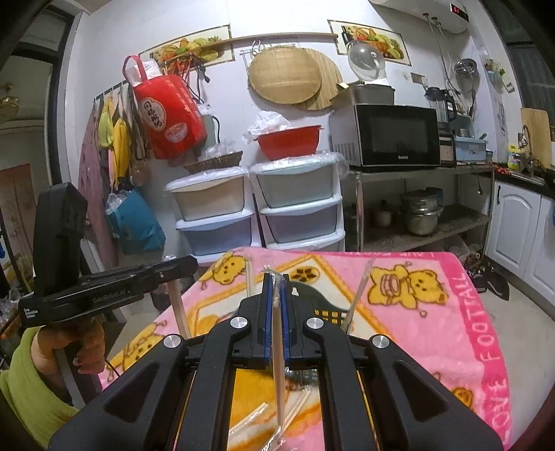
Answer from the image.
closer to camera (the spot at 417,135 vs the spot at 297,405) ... the spot at 297,405
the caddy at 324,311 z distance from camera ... 0.288 m
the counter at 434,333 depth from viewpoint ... 0.285 m
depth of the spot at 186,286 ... 1.054 m
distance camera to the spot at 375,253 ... 0.612 m
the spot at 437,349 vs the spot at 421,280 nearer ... the spot at 437,349
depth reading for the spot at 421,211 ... 0.857 m
